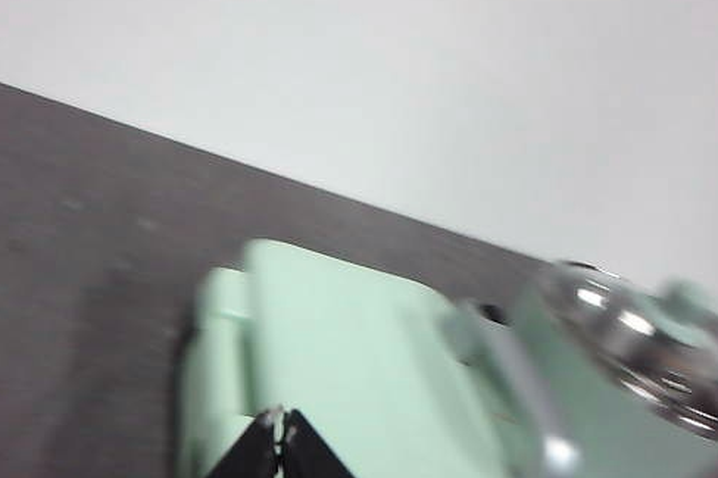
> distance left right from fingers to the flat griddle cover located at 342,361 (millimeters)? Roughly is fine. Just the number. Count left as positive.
-35
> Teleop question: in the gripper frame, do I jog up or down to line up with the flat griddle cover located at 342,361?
down
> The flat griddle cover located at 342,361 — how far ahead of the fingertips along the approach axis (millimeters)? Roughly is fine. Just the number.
231
